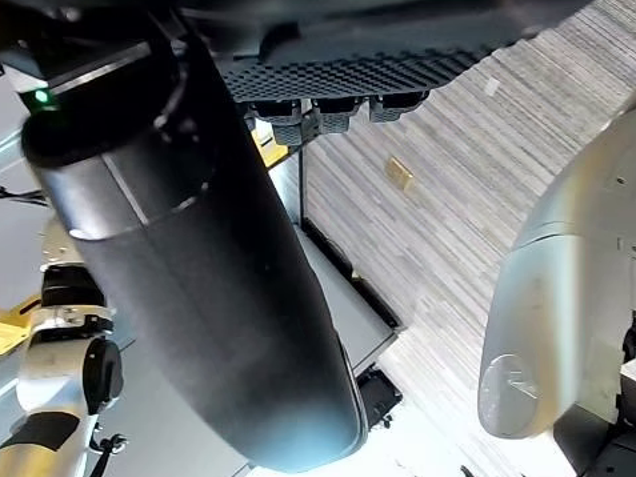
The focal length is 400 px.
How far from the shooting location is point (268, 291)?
0.072 meters

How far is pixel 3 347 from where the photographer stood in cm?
52.9

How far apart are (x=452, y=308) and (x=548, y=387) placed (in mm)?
1547

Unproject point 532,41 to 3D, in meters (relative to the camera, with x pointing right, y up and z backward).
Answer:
(0.399, 0.368, -0.779)

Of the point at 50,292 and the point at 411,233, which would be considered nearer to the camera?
the point at 50,292

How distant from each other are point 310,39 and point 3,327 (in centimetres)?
61.1

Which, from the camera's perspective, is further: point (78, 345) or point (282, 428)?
point (78, 345)

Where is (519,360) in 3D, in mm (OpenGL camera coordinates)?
(132, -80, -273)

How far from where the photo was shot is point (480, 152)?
1.060m

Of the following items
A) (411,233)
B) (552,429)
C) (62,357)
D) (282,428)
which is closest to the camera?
(282,428)

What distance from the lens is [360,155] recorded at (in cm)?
157.1

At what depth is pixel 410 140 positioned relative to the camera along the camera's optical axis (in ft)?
4.151

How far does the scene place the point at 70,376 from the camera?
1.120 feet

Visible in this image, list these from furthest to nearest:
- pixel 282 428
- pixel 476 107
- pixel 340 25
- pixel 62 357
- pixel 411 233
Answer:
pixel 411 233 → pixel 476 107 → pixel 62 357 → pixel 282 428 → pixel 340 25

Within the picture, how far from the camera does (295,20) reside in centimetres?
6.1

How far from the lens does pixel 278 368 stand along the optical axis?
0.078 metres

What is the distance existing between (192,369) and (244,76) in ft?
0.191

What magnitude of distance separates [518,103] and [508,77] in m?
0.058

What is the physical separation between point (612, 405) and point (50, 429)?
41.8 cm

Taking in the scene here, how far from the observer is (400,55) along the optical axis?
2.87 inches

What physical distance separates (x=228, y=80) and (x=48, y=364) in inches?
14.58

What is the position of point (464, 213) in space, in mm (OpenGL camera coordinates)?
(451, 79, -1272)

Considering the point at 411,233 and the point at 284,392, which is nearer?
the point at 284,392
